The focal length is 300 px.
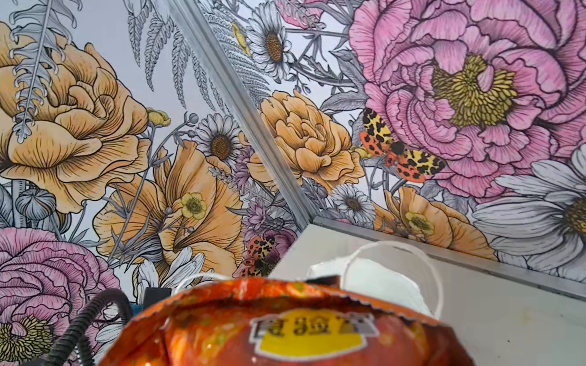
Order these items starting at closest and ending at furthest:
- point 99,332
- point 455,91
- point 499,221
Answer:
1. point 455,91
2. point 499,221
3. point 99,332

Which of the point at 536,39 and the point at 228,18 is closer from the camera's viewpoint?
the point at 536,39

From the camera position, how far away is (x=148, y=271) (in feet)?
2.077

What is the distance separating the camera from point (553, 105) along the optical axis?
0.336 m

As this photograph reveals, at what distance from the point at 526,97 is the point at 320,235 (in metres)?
0.530

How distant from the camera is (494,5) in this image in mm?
325

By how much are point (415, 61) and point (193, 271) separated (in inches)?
23.49

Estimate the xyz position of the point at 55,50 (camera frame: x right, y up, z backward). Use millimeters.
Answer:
(-384, 196, -527)

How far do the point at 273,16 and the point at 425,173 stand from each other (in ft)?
1.158

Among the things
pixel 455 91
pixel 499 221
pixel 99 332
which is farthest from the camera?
pixel 99 332

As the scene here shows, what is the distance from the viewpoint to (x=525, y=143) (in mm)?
378

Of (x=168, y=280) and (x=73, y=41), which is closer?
(x=73, y=41)

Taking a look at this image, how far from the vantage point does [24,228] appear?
0.506 m

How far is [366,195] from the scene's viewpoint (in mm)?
667

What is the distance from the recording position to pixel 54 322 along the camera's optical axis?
53.4cm

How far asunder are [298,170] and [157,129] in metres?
0.339

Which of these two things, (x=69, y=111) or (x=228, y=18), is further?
(x=228, y=18)

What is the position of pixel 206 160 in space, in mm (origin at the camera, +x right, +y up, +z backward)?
(-197, 43, -700)

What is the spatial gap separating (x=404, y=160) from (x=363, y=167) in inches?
3.94

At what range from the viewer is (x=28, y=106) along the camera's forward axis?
0.506 m

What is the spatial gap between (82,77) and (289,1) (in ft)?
1.218

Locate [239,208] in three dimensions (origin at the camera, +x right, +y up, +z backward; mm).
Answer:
(-136, -65, -765)

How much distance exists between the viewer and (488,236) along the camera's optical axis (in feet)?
1.671
